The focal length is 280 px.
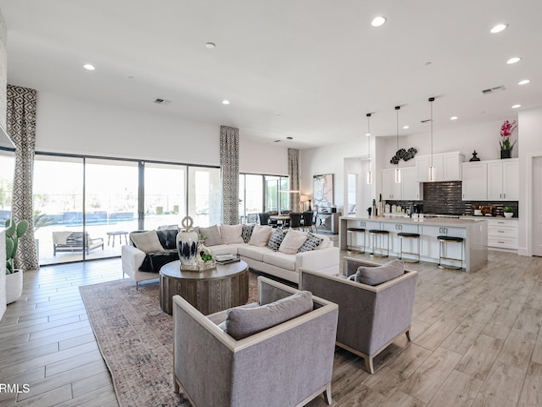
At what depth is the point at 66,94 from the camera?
17.8 feet

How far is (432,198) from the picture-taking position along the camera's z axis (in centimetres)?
855

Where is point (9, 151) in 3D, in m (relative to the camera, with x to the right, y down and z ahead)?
(-2.63, -0.53, 2.74)

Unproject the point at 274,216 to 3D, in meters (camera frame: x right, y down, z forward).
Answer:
(0.11, 0.42, 8.71)

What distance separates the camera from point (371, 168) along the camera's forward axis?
925cm

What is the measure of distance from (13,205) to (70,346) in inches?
152

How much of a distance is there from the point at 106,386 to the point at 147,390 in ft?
1.12

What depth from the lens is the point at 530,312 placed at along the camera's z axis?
3400mm

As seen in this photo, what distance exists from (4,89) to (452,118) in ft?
28.6

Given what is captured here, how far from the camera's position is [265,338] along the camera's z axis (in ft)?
4.71

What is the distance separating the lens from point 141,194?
672cm

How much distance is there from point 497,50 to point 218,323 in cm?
486

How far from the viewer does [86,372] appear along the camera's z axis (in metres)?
2.23

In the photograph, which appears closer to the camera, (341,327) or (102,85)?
(341,327)

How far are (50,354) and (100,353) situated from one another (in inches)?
17.2

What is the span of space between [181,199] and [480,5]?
22.0ft

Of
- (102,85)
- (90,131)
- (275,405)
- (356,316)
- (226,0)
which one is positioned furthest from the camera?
(90,131)

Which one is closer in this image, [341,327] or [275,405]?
[275,405]

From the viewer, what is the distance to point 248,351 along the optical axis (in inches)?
53.8

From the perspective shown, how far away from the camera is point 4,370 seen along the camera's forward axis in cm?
221

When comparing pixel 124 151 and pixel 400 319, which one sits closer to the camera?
pixel 400 319

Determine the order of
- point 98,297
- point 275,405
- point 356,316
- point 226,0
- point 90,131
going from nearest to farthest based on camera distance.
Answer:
1. point 275,405
2. point 356,316
3. point 226,0
4. point 98,297
5. point 90,131

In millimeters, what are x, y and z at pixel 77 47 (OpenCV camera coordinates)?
(-2597, -2096, 3682)
